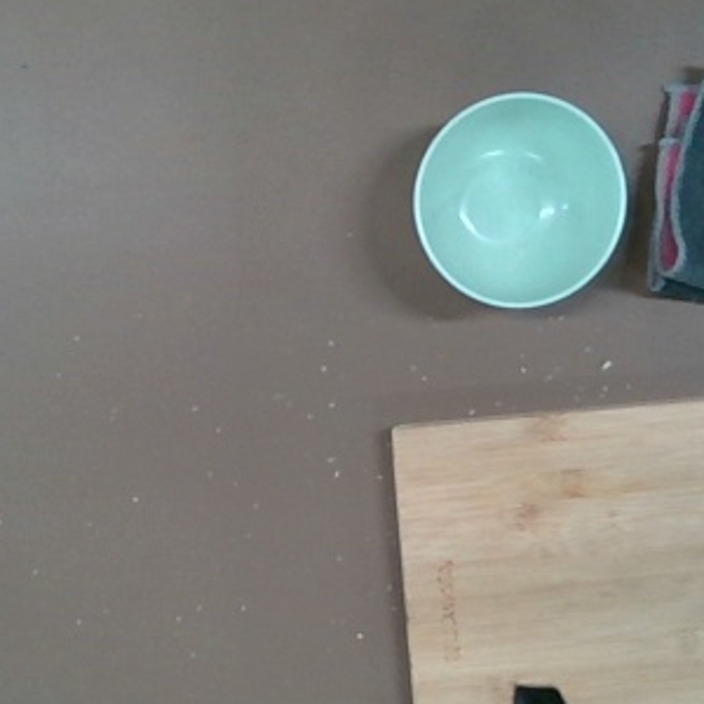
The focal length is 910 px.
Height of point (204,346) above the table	0 cm
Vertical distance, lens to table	58 cm
